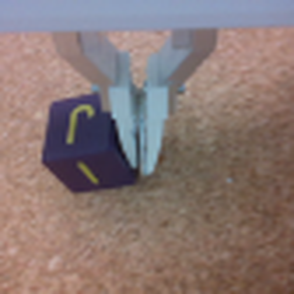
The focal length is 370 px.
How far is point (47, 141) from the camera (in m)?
0.164
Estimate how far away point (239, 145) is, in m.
0.178
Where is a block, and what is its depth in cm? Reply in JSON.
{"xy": [82, 148], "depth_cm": 15.6}
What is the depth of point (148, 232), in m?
0.169
